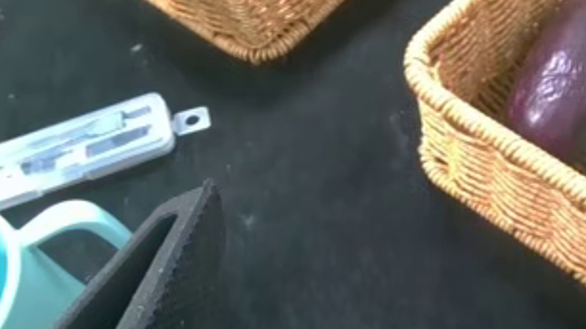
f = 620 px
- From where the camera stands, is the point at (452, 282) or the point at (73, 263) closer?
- The point at (452, 282) is nearer.
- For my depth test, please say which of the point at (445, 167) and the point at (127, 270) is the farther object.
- The more distant is the point at (445, 167).
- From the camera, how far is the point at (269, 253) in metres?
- I'd estimate 0.305 meters.
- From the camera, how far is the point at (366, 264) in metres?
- 0.287 meters from the camera.
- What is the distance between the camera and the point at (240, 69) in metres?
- Around 0.382 meters.
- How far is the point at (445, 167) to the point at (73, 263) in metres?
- Around 0.192 meters, point to point.
